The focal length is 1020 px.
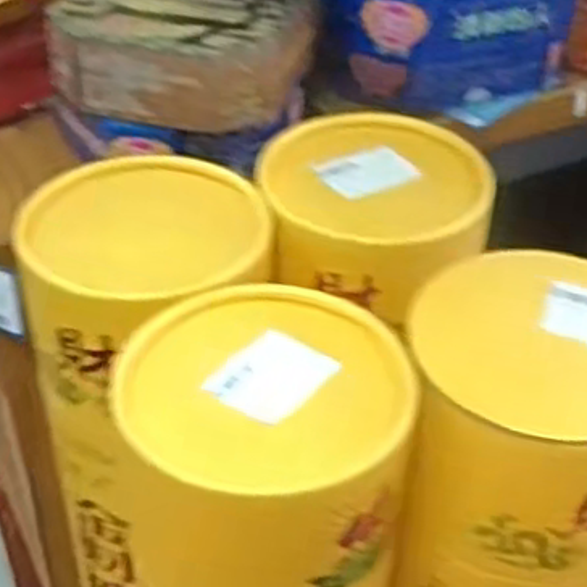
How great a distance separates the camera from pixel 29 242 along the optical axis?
1.313 feet

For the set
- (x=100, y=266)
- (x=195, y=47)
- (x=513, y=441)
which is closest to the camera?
(x=513, y=441)

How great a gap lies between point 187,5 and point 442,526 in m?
0.266

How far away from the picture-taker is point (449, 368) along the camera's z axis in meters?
0.340

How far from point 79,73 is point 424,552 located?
0.259 metres

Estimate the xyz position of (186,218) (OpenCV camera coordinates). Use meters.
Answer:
(-0.043, -0.030, 0.414)

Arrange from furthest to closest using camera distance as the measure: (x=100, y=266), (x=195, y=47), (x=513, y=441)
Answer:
(x=195, y=47) → (x=100, y=266) → (x=513, y=441)

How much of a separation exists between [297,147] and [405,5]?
0.334 ft

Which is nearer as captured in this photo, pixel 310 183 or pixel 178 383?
pixel 178 383

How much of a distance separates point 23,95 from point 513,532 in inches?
13.65

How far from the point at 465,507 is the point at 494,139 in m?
0.269

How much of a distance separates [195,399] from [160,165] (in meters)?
0.130

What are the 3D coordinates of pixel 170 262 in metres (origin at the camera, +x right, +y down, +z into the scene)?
(-0.049, -0.012, 0.405)

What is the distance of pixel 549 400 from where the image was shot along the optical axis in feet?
1.079

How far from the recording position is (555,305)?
0.363m

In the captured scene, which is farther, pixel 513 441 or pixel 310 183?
pixel 310 183

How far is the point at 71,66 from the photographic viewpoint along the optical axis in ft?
1.525

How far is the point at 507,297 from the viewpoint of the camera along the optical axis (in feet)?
1.200

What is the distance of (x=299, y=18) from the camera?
47.7 cm

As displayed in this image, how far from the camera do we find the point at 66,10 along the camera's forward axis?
46.7cm

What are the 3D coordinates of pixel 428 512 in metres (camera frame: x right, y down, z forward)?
(0.049, 0.080, 0.366)

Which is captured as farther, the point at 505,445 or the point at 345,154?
the point at 345,154

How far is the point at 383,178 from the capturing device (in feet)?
1.442
